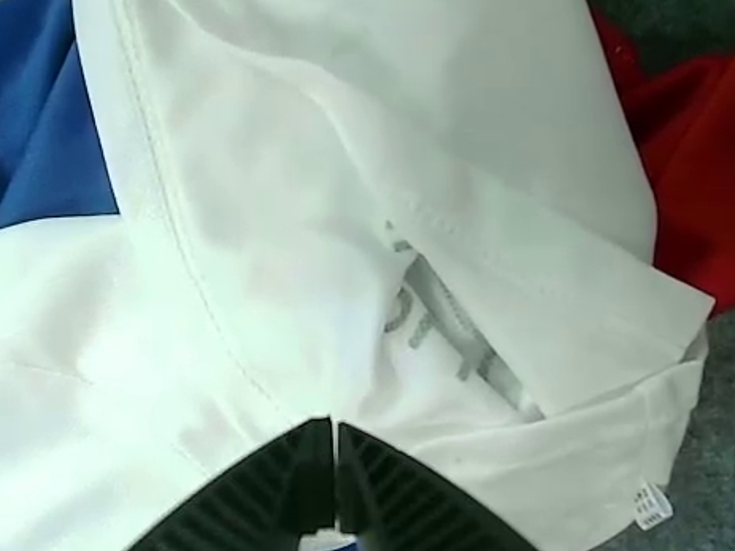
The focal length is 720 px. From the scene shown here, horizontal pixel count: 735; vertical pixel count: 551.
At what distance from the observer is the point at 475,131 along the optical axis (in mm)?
168

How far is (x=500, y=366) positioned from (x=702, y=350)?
0.049 meters

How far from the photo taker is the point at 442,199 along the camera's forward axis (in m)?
0.167

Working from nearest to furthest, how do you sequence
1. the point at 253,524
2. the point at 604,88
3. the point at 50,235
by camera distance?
the point at 253,524, the point at 604,88, the point at 50,235

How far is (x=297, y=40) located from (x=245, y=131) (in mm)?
25

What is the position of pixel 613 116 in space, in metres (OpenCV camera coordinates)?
(0.055, -0.036, 0.164)

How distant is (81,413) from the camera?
196 millimetres

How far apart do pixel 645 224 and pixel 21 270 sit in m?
0.157

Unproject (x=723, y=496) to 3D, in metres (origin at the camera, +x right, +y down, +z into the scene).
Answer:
(0.109, 0.068, 0.217)

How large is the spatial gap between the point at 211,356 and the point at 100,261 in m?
0.038

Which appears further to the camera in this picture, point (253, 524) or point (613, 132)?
point (613, 132)

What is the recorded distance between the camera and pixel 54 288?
0.618 feet

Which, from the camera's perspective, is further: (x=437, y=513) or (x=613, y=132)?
(x=613, y=132)

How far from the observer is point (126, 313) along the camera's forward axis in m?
0.187

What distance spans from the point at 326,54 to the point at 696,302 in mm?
105

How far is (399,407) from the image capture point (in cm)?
17.0

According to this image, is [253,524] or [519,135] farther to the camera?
[519,135]

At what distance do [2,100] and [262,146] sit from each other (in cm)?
7.3

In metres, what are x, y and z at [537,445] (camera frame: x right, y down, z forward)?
(0.041, 0.041, 0.171)

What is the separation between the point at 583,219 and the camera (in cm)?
16.5

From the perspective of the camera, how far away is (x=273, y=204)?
17.6 centimetres

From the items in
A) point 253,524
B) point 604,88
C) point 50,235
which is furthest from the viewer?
point 50,235

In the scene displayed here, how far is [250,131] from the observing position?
0.584ft
